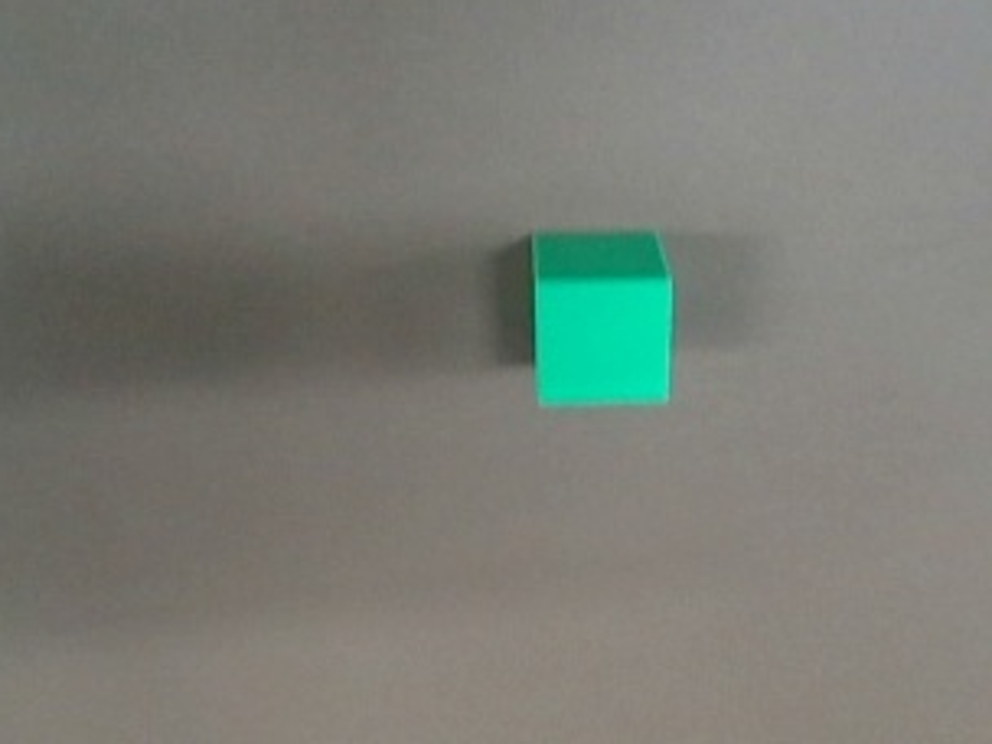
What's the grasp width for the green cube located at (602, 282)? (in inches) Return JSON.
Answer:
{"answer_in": 1.4}
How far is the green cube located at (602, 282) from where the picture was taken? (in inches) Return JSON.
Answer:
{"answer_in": 12.6}
